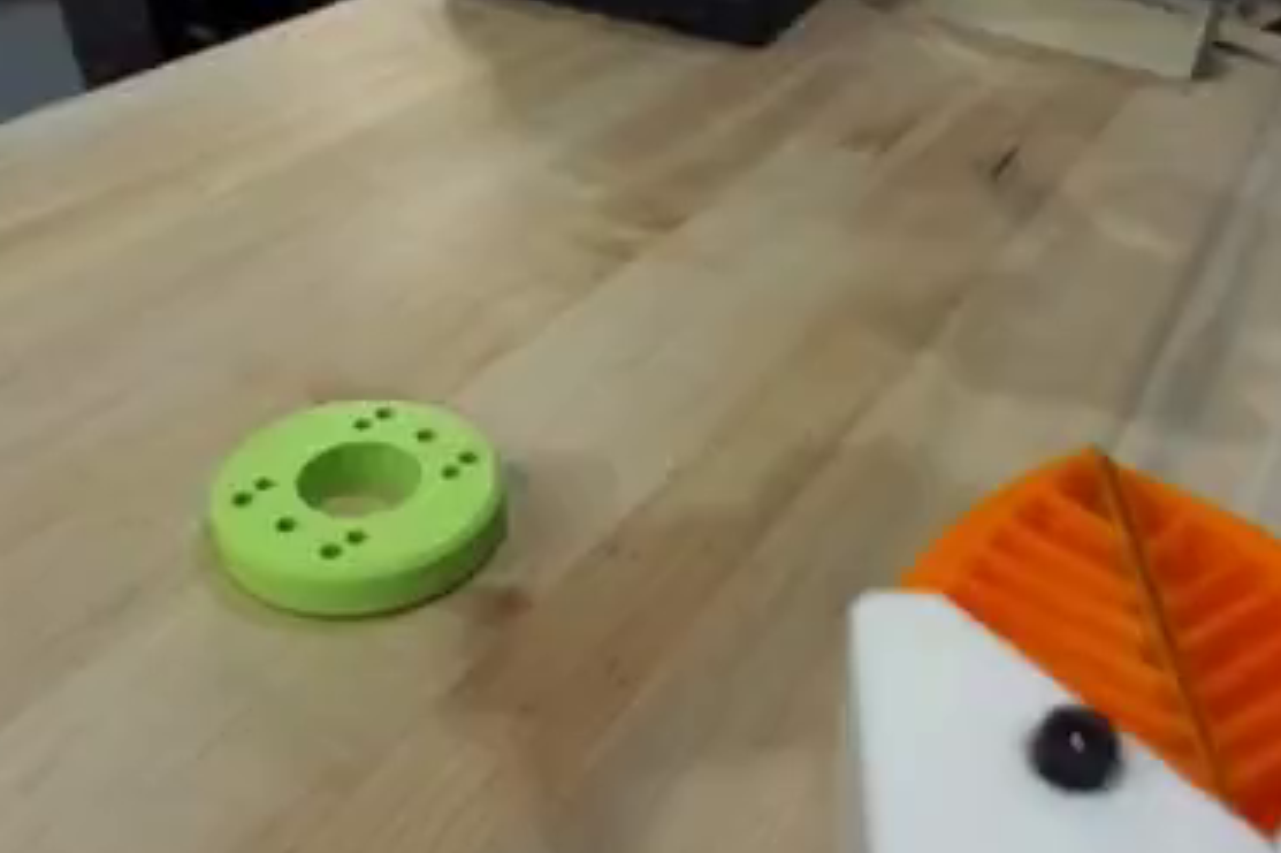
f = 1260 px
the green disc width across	8.8 cm
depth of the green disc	41.5 cm
